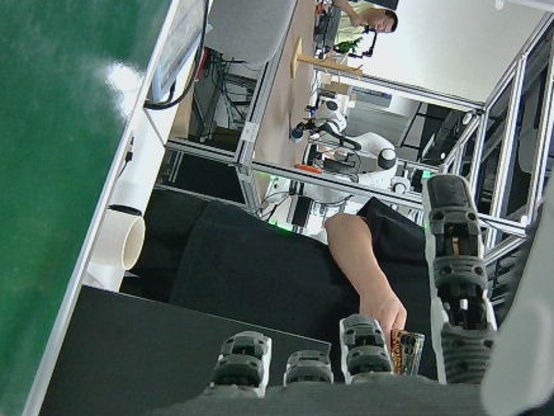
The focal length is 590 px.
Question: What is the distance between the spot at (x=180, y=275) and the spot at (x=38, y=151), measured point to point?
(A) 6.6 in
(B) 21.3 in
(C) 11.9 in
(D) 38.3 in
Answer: D

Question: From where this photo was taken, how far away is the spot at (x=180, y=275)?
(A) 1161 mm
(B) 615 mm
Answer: A

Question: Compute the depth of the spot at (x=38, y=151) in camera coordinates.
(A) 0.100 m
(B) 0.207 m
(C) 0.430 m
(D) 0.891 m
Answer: B

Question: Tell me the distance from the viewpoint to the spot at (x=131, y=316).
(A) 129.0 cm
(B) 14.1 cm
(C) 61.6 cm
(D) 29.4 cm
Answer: C

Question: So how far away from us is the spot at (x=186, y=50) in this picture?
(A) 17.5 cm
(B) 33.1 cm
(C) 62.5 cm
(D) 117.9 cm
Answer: D

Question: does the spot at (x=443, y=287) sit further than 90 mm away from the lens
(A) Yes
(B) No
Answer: A

